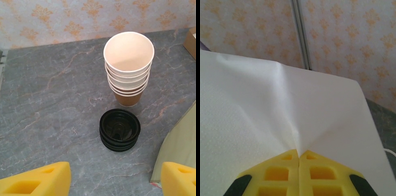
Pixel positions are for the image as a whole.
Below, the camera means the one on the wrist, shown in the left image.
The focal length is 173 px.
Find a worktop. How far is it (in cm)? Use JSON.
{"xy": [41, 88], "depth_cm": 49.9}
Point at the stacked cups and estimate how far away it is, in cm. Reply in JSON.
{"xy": [128, 66], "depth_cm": 35.7}
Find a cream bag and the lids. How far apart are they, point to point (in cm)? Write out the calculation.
Cream bag: at (189, 136), depth: about 20.2 cm
Lids: at (119, 130), depth: about 38.4 cm
Gap in the image plane: about 7.8 cm
Depth gap = 38.4 - 20.2 = 18.2 cm
Distance = sqrt(gap in the image plane^2 + depth gap^2) = sqrt(7.8^2 + 18.2^2) = 19.8 cm
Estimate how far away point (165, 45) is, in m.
0.53
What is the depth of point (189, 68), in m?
0.49
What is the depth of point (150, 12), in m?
0.50
